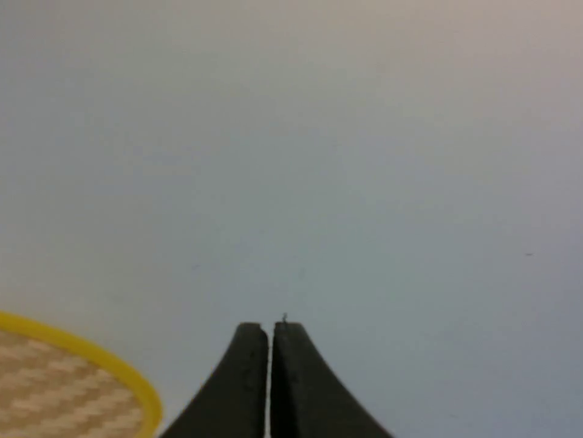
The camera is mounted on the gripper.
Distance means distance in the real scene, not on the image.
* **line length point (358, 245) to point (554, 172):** 8.7in.
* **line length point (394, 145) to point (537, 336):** 11.5in.
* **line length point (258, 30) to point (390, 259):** 11.1in.
